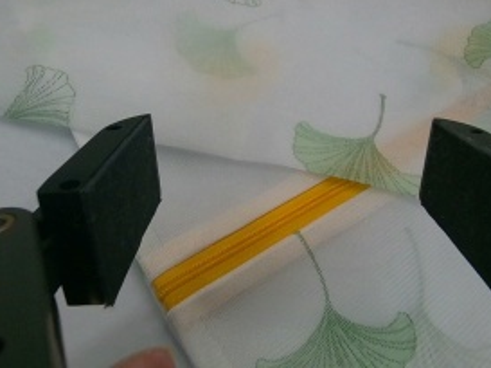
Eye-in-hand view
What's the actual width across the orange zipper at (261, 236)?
About 1.2 cm.

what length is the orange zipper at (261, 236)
About 8.3 cm.

